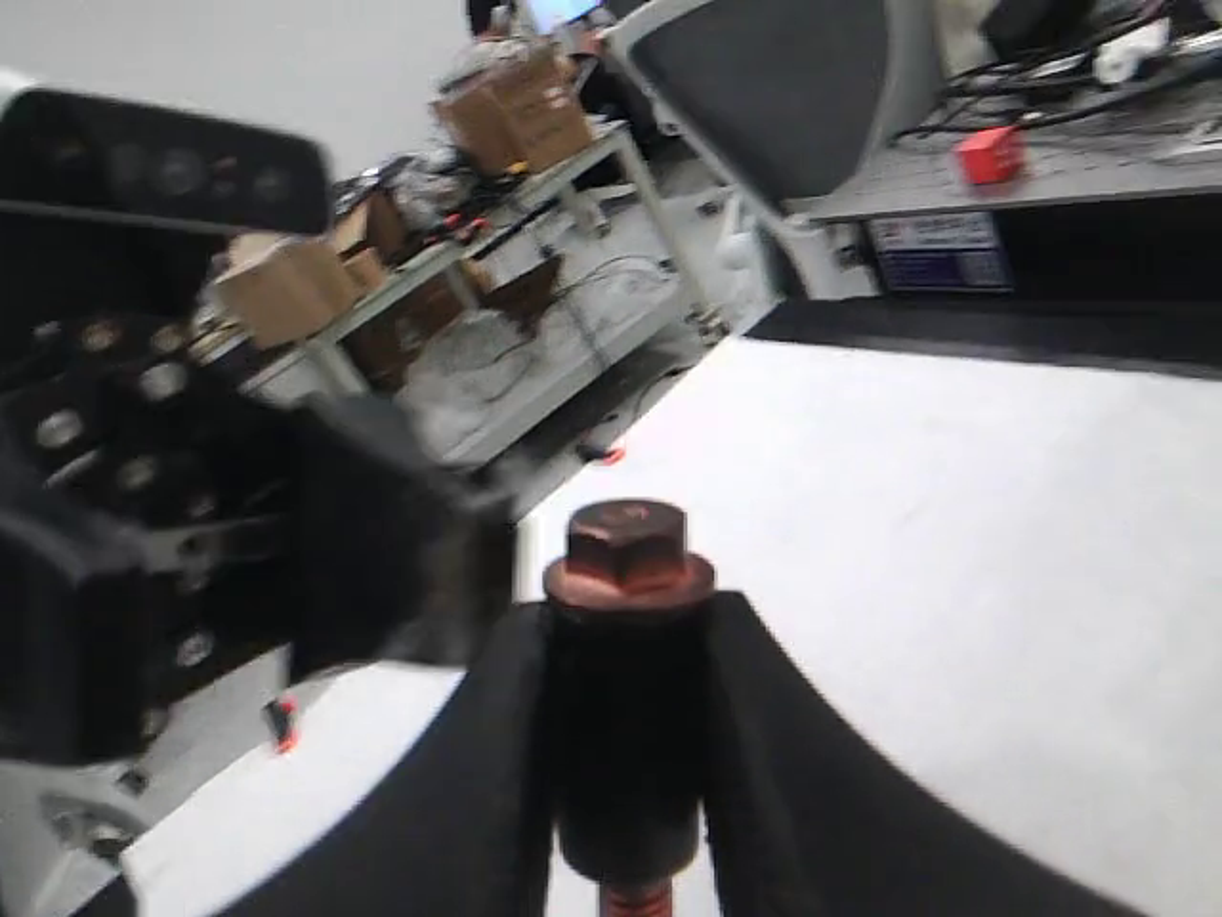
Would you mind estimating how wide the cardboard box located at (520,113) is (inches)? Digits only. 13
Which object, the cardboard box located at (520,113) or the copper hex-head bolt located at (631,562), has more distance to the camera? cardboard box
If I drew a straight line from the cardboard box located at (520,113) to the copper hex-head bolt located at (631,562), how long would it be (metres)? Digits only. 2.42
